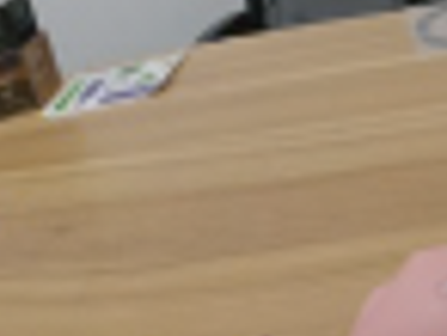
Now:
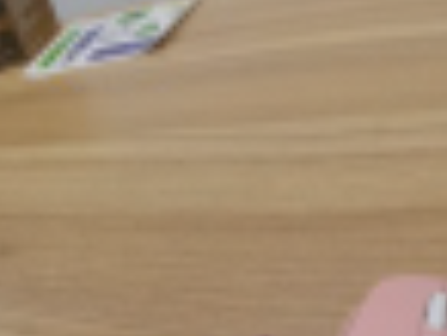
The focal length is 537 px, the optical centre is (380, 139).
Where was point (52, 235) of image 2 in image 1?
[105, 215]
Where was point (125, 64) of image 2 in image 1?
[133, 105]
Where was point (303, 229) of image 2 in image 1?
[297, 187]
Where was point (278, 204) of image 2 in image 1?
[278, 176]
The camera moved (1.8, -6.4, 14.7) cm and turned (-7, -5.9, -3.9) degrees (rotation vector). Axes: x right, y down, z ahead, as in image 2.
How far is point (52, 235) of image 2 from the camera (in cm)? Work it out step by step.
Same point in image 1: (105, 215)
Lens distortion: too large to triangulate
Depth by eye ≈ 29.9 cm
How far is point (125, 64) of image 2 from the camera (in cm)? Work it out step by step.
Same point in image 1: (133, 105)
Lens distortion: too large to triangulate
Depth by eye ≈ 49.1 cm
